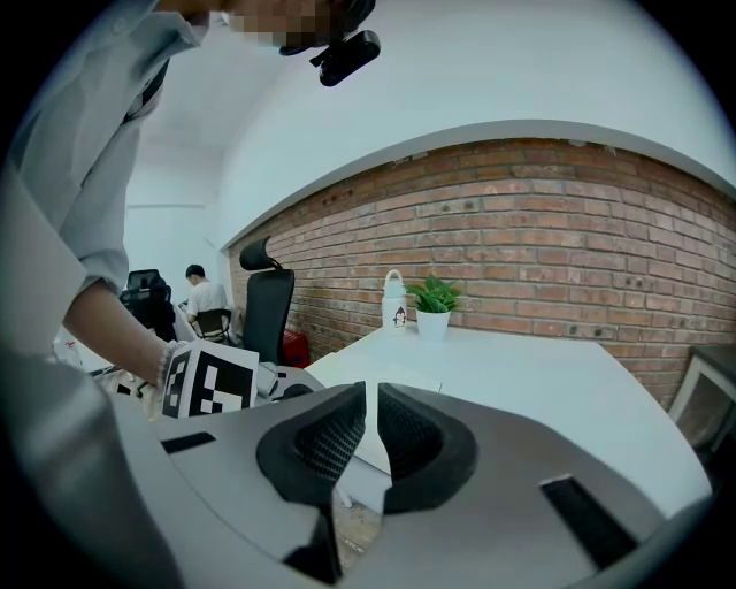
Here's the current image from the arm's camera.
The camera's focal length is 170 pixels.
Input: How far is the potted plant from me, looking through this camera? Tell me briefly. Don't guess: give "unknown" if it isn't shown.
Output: Relative to the camera, the potted plant sits at a depth of 0.511 metres.
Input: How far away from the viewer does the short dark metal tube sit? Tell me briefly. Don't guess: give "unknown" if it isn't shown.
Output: unknown
